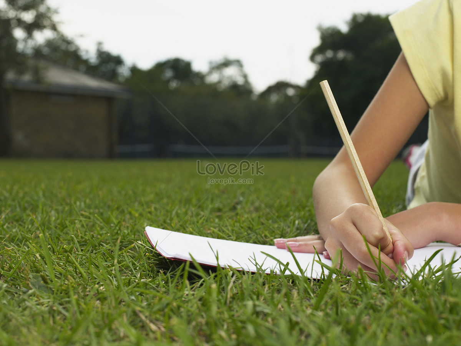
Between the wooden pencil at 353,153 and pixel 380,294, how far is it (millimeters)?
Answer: 130 millimeters
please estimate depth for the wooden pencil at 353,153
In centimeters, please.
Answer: 43.7 centimeters
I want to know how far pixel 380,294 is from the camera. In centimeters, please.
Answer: 42.9 centimeters
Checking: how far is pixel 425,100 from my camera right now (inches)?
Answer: 23.0 inches
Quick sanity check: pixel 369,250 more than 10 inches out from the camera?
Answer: yes
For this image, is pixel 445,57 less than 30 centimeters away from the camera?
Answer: no
